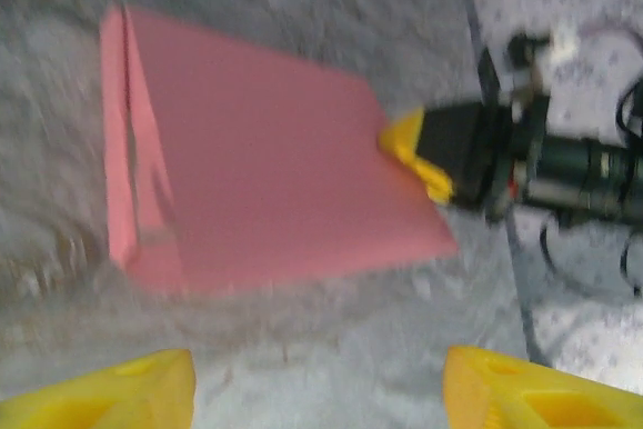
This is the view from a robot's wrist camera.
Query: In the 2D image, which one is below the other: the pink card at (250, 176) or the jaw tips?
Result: In the 2D image, the jaw tips are below the pink card at (250, 176).
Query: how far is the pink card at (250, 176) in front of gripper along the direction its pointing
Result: Around 128 millimeters forward.
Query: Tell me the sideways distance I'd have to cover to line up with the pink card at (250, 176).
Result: 32 millimeters left.
